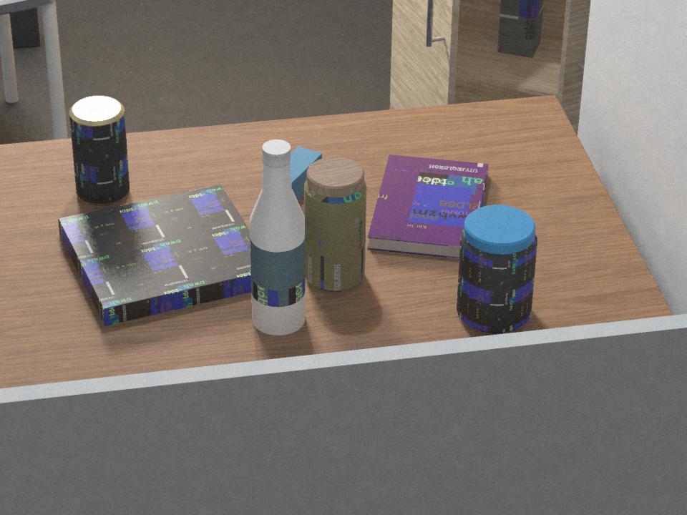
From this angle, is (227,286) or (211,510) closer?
(211,510)

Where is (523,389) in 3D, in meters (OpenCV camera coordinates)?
(0.168, 0.123, 1.773)

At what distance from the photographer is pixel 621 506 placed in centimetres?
188.8

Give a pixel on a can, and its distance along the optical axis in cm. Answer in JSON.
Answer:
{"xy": [99, 150], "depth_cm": 228.3}

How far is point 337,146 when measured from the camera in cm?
245.1

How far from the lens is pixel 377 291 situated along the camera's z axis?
86.57 inches

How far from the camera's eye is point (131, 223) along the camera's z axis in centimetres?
226.1

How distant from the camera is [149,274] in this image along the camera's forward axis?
2179mm

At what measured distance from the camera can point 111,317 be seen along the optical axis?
2136 millimetres

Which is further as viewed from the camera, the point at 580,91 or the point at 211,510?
the point at 580,91

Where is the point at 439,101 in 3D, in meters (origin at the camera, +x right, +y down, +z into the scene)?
(0.181, -0.294, 3.568)

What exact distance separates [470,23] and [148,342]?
6.433 feet

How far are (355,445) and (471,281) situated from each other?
383mm

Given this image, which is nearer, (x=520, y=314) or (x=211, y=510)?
(x=211, y=510)

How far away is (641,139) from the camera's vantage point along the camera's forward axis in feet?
7.700

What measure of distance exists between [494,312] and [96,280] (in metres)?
0.454

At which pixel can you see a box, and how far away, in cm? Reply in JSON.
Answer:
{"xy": [160, 253], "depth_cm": 221.2}

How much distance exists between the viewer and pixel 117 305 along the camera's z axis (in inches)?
83.90

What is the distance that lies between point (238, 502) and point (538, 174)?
78.0 cm
